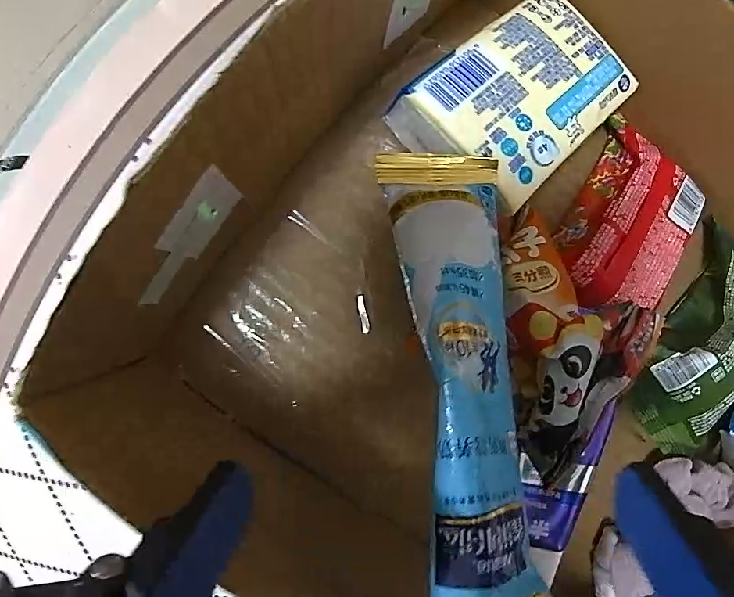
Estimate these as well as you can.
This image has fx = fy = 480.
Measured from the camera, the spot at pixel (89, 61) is 19.3 centimeters away.
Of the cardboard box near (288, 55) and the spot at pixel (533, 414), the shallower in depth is the cardboard box near (288, 55).
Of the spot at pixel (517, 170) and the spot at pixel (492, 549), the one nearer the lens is the spot at pixel (492, 549).
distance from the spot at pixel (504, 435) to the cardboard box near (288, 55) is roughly 12.0 centimeters
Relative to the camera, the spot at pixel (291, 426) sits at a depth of 19.6 centimeters.
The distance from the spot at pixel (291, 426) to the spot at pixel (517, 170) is 13.6 centimeters.
